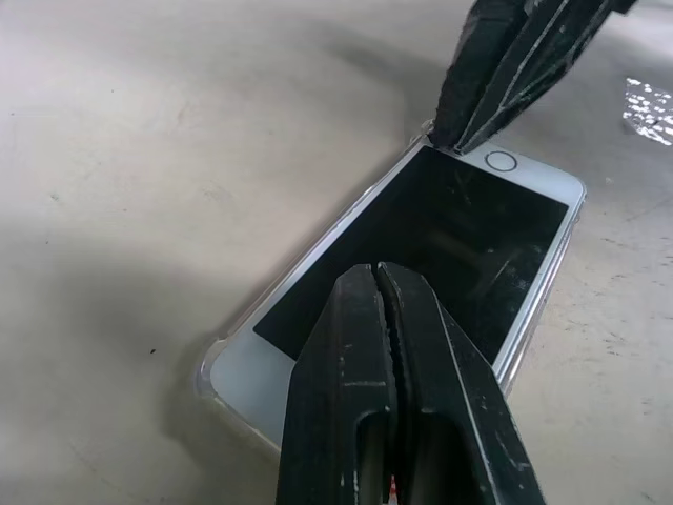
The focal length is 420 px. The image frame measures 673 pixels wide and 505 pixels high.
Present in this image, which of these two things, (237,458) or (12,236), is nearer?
(237,458)

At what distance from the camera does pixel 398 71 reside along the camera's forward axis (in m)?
0.174

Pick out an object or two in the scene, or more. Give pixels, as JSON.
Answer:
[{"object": "clear plastic phone case", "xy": [216, 366]}]

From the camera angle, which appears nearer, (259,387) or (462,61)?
(259,387)

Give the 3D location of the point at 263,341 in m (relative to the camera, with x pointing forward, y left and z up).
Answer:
(0.101, 0.018, -0.021)

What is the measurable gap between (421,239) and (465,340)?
5.7cm

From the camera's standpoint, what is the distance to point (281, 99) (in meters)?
0.153

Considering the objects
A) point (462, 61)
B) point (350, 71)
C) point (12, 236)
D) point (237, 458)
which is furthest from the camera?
point (350, 71)

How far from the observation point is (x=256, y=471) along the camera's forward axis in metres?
0.086

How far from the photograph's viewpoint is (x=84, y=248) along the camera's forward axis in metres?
0.109

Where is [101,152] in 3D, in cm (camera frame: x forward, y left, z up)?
(12.8, 7.3, 3.2)

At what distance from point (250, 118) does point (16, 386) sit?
0.338 feet

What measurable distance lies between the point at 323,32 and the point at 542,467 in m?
0.178

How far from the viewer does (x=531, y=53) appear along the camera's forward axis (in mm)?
118

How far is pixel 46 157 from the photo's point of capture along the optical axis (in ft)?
0.406

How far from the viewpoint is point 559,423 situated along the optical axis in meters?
0.102

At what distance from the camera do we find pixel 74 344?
0.095 metres
